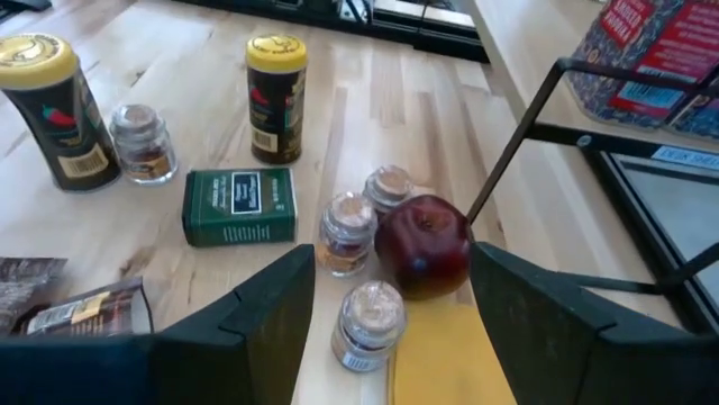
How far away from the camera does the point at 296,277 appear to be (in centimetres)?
8.4

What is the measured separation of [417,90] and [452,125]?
0.08 metres

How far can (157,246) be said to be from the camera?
0.890 ft

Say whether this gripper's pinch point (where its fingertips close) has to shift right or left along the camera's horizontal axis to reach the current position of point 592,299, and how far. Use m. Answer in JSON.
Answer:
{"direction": "right", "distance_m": 0.034}

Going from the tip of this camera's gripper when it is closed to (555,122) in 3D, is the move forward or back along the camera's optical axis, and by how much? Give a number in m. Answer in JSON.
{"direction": "forward", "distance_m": 0.093}

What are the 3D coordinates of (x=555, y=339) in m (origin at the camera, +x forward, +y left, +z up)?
(0.066, -0.036, -0.026)

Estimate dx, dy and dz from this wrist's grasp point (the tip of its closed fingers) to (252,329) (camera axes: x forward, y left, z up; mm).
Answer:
(-48, 29, -3)

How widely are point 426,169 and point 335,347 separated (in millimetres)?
213

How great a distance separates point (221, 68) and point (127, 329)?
0.34 meters

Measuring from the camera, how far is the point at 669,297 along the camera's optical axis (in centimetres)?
31.5

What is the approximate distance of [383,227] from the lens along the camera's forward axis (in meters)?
0.25

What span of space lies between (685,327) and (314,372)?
30.5 cm

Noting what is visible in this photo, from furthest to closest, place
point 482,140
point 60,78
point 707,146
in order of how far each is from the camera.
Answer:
point 482,140 > point 60,78 > point 707,146

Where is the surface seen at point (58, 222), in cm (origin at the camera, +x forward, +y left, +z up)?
(27.1, 22.5, -1.7)

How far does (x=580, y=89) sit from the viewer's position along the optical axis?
0.22m

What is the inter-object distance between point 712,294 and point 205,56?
57.3cm

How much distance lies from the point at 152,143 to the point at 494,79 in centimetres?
46.9

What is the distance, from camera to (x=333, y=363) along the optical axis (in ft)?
0.78

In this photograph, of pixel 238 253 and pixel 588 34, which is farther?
pixel 238 253

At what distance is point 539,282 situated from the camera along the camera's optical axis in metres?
0.08

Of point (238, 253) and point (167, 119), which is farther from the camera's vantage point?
point (167, 119)

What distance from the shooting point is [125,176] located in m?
0.31

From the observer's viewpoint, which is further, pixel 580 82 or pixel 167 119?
pixel 167 119

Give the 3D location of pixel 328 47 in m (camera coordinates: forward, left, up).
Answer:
(0.523, 0.043, 0.219)

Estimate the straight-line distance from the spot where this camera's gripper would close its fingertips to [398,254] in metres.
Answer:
0.13

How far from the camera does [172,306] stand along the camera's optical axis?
24.4 centimetres

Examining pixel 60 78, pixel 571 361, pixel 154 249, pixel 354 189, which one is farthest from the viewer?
pixel 354 189
